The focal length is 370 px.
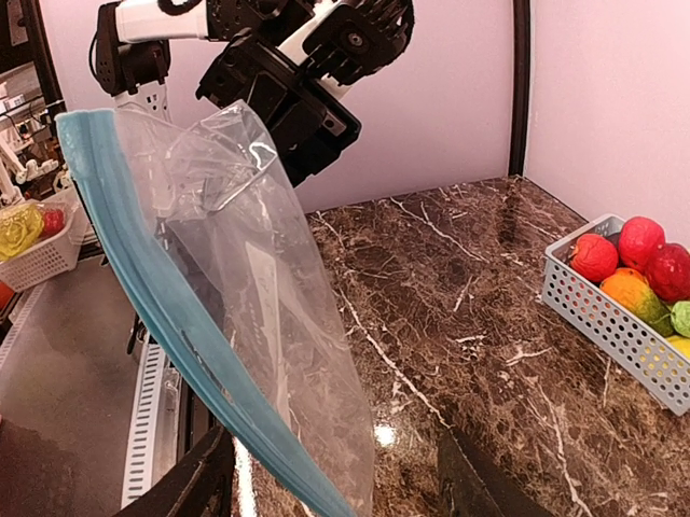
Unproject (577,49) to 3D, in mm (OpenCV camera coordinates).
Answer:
(488, -424, 549)

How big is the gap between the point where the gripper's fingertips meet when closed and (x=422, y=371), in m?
0.349

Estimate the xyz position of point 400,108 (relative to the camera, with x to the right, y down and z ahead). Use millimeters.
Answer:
(140, -322, 735)

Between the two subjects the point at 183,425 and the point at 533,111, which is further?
the point at 533,111

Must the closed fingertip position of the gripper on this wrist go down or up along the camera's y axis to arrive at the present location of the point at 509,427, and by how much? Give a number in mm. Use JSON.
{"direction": "down", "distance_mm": 127}

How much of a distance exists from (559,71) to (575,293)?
52.8 centimetres

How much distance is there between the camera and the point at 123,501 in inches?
11.70

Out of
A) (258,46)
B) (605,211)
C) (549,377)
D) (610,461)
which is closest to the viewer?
(258,46)

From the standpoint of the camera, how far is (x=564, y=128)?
0.665 m

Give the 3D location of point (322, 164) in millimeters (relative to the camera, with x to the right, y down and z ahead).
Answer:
(-8, -64, 245)

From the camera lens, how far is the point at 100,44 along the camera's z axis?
0.347 metres

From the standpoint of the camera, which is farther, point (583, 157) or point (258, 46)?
point (583, 157)

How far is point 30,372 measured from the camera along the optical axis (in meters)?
0.455

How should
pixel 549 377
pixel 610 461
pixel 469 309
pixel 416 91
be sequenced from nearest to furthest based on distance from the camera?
1. pixel 610 461
2. pixel 549 377
3. pixel 469 309
4. pixel 416 91

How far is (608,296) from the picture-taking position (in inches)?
13.91

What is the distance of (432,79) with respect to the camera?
714mm

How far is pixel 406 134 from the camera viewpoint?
76.9cm

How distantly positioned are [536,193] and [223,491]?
84.6cm

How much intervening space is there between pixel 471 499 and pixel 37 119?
3.582 ft

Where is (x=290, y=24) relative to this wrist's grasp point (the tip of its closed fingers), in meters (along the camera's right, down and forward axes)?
(-0.035, -0.238, 0.158)

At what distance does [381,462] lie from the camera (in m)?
0.329

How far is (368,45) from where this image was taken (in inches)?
5.83

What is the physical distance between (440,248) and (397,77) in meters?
0.372

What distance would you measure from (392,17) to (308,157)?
0.394 feet

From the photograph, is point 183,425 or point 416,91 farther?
point 416,91

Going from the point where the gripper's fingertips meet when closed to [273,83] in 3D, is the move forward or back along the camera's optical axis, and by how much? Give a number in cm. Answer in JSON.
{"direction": "forward", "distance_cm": 9.2}

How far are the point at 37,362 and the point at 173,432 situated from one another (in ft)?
1.106
